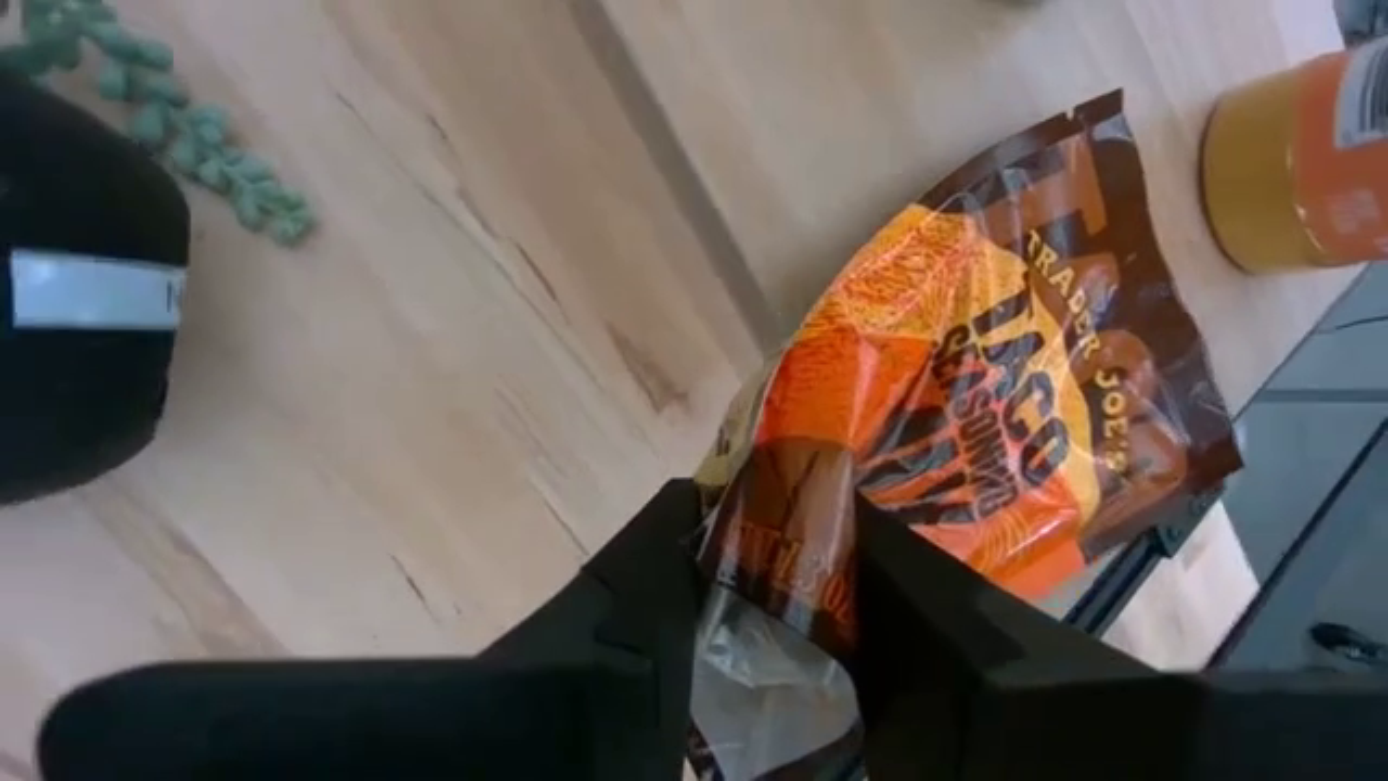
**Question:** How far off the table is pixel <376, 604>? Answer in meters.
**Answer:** 0.000 meters

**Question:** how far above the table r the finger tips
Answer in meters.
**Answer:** 0.155 meters

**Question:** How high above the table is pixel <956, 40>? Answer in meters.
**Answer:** 0.148 meters

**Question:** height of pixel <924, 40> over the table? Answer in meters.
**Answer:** 0.147 meters

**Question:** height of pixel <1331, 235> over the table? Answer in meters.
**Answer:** 0.169 meters

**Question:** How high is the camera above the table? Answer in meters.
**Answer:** 0.249 meters

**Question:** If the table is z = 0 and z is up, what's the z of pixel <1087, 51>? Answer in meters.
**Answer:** 0.148 meters

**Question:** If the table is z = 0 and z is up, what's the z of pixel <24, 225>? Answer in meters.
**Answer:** 0.088 meters

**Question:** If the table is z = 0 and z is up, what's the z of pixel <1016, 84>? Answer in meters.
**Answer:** 0.148 meters

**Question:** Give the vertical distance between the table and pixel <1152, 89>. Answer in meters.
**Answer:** 0.148 meters

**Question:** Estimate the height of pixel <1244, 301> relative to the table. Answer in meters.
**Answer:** 0.147 meters

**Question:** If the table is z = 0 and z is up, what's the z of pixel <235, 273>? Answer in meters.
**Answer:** 0.000 meters

